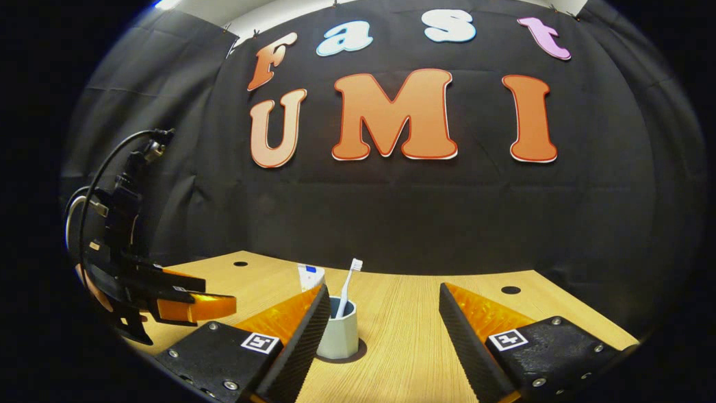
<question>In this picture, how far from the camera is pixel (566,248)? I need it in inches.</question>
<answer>15.9</answer>
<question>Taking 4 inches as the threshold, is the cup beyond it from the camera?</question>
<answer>yes</answer>
